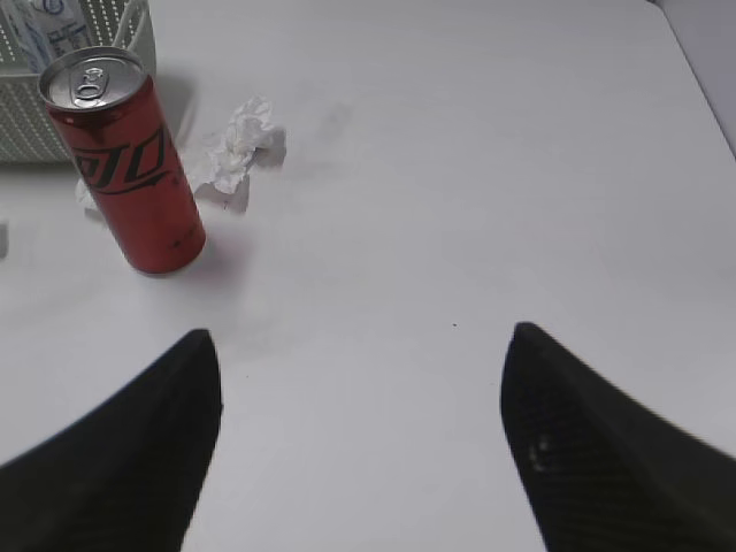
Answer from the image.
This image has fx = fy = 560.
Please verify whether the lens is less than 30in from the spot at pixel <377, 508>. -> yep
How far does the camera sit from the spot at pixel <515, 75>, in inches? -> 20.9in
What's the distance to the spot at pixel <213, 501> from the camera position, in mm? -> 296mm
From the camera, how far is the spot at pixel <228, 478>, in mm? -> 304mm
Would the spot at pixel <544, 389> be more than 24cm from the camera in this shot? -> nope
